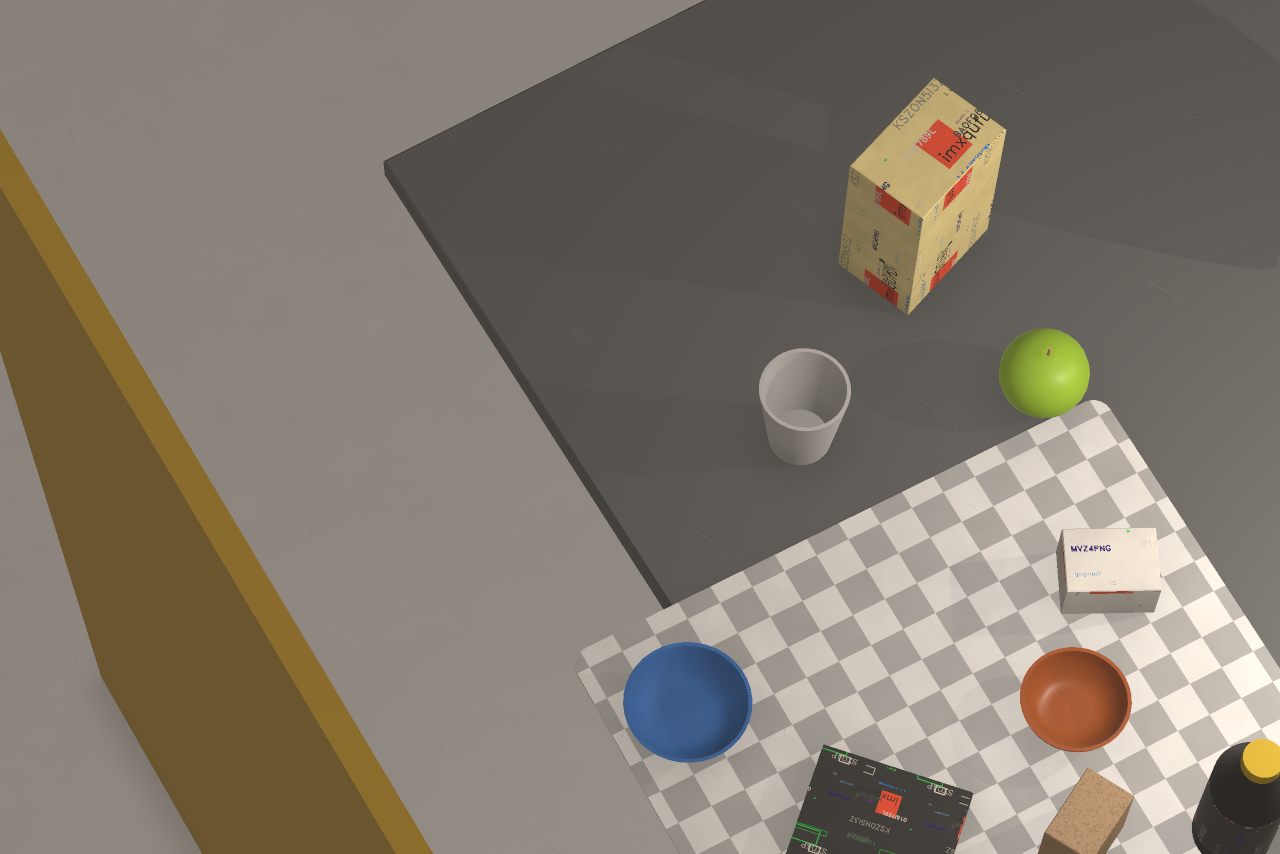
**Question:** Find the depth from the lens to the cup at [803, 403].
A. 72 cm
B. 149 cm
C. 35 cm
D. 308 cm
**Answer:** D

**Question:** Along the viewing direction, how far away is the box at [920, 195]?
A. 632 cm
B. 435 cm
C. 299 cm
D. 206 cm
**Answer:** C

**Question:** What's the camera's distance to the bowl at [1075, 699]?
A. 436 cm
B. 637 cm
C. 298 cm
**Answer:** C

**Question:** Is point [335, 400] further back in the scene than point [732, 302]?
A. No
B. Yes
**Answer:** B

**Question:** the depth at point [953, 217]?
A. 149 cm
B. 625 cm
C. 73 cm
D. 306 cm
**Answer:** D

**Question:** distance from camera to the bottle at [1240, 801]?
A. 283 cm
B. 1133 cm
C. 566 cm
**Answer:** A

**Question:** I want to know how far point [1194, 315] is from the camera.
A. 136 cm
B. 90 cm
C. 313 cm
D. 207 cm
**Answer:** C

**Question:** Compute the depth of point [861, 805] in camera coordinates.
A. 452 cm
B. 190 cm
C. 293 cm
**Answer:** C

